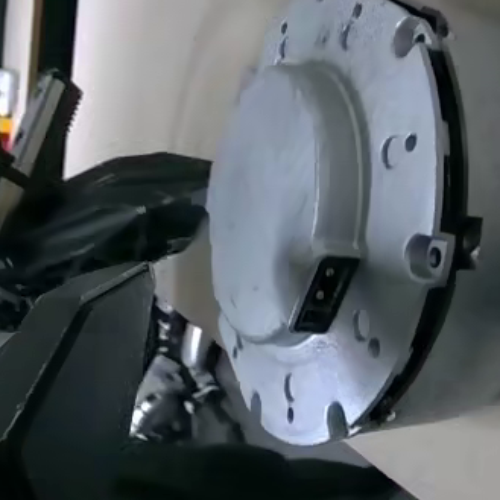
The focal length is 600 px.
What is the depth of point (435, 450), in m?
0.13
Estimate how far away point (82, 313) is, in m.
0.07
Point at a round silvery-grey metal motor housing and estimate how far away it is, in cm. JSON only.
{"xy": [391, 195], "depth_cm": 9.0}
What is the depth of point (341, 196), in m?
0.10
